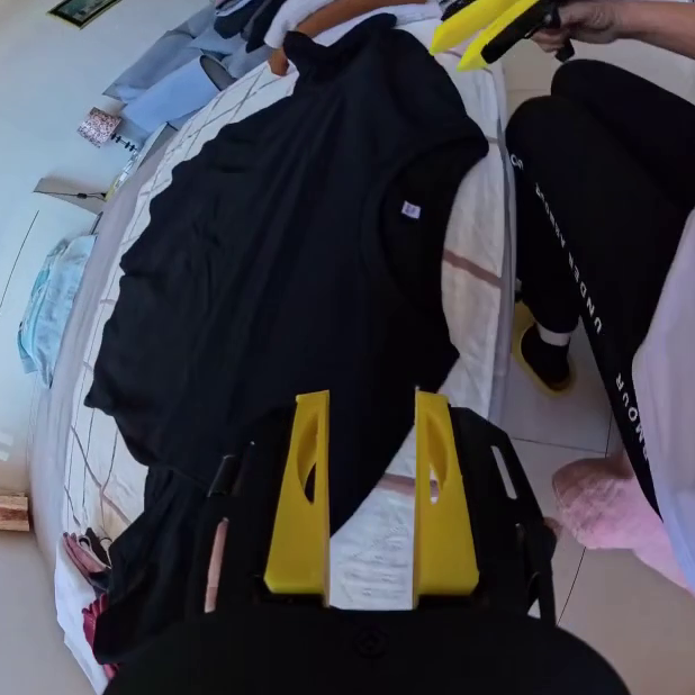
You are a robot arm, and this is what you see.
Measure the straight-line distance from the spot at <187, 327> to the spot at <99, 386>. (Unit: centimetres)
Roughly 37.1 cm.

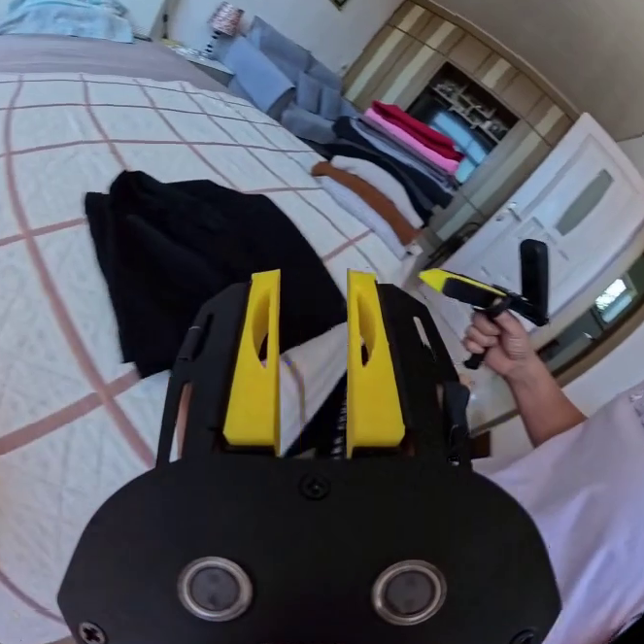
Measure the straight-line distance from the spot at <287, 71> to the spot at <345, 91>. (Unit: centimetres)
Roughly 169.5 cm.

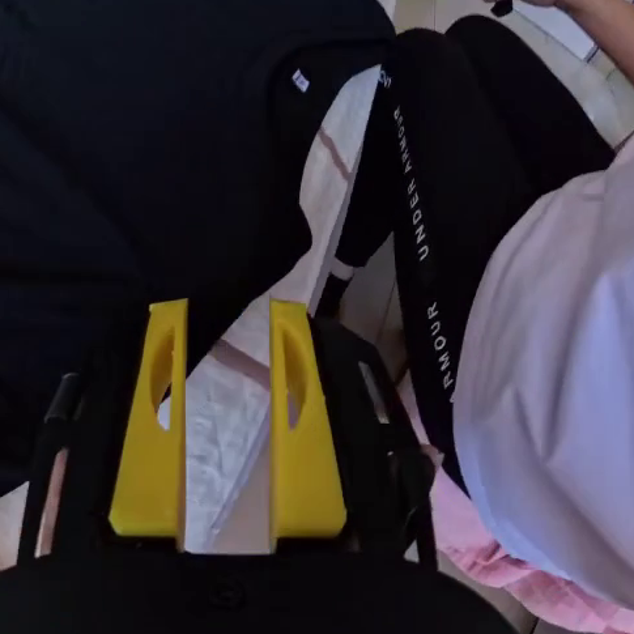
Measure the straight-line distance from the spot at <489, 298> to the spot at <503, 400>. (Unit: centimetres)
Roughly 8.0 cm.

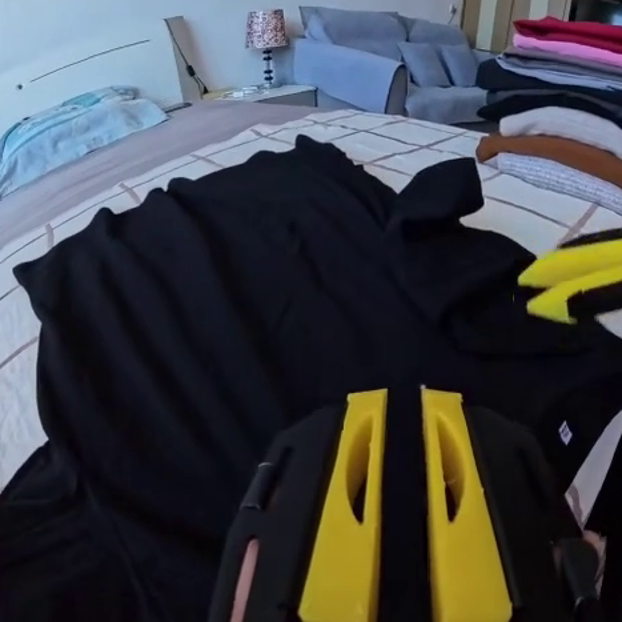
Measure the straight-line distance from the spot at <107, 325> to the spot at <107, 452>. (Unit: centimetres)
Roughly 16.6 cm.

